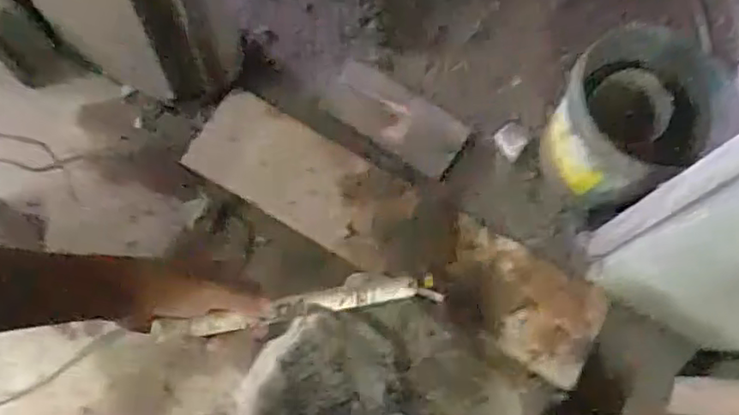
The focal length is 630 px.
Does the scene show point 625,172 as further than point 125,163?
No

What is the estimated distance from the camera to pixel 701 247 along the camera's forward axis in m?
1.089

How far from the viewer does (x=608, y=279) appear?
4.613ft

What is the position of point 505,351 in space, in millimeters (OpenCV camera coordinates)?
(300, 318, 1404)

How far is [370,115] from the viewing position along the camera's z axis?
5.219 ft

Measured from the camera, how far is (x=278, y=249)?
4.858 feet

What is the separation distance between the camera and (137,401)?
1.389 m

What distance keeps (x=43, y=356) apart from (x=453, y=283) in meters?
0.900

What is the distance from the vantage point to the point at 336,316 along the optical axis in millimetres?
883

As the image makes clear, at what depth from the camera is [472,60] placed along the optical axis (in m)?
1.643

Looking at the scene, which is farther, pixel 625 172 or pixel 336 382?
pixel 625 172

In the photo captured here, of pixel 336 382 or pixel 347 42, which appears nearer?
pixel 336 382

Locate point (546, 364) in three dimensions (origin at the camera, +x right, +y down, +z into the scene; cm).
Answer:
(39.4, 35.0, 141.2)

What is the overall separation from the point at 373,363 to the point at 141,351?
0.725m

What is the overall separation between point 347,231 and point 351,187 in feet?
0.365

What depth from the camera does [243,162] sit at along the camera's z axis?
59.49 inches

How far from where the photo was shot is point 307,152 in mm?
1537

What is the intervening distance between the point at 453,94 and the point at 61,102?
955 millimetres

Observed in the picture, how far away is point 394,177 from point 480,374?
0.733m

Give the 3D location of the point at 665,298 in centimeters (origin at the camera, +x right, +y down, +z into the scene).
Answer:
(62.6, 19.3, 134.2)

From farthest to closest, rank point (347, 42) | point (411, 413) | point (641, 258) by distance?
point (347, 42) > point (641, 258) > point (411, 413)

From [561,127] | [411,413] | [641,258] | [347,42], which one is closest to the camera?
[411,413]

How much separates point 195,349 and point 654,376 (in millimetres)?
1022
